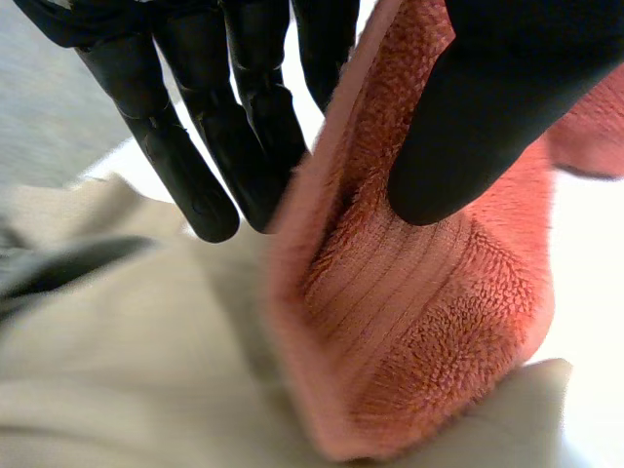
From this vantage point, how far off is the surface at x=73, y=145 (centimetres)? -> It's about 51.8 centimetres away.
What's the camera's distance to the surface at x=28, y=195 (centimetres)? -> That's 36.3 centimetres.
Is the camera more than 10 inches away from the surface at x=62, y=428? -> Nope.
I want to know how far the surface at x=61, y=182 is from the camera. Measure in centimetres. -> The camera is 53.1 centimetres from the surface at x=61, y=182.
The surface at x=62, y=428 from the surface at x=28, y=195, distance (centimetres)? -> Best guess: 29.9 centimetres.
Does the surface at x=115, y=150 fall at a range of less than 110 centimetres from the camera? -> Yep.
